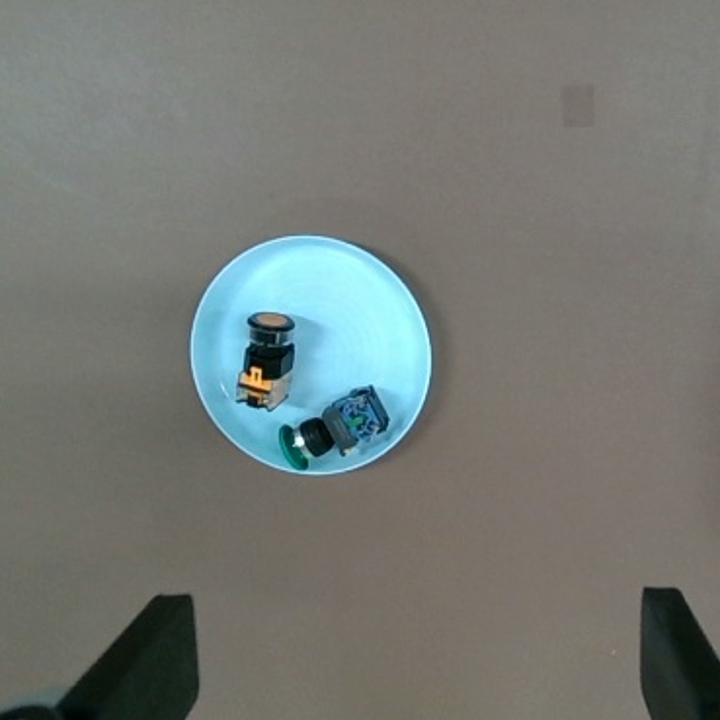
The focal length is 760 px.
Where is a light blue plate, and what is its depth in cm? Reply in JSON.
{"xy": [361, 334], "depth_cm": 58.1}
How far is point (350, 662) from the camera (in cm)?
62.8
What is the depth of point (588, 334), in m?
0.57
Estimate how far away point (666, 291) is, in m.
0.56
